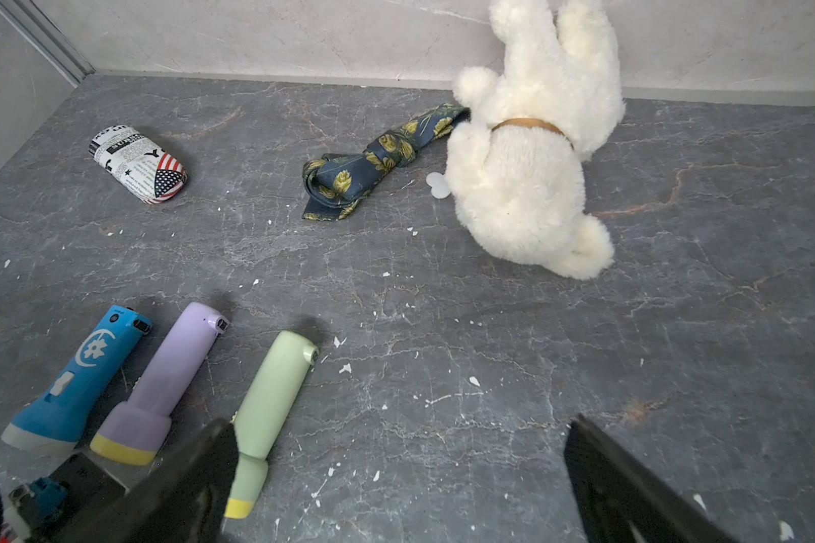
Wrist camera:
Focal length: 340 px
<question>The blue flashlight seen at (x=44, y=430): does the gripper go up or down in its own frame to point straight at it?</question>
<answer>down</answer>
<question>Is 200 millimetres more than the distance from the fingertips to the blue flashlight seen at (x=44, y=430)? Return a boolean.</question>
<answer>false</answer>
